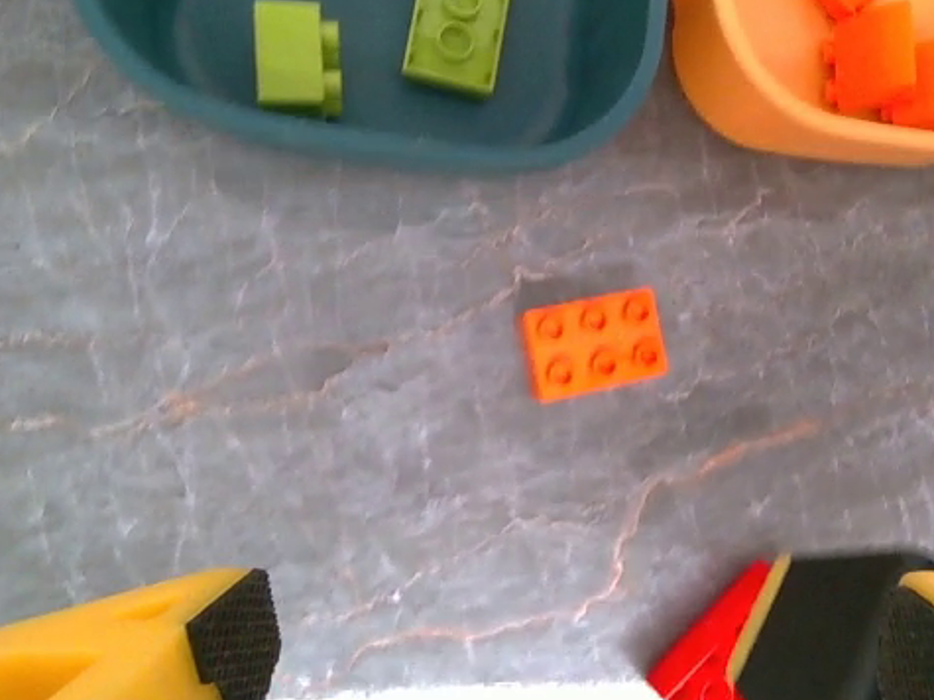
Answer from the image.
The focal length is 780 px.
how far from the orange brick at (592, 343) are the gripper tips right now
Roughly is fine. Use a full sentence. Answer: The gap between the jaw tips and the orange brick at (592, 343) is about 18 cm.
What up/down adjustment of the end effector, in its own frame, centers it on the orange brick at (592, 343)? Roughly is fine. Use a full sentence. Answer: The up/down move of the end effector in its own frame that lines it up with the orange brick at (592, 343) is 5 cm down.
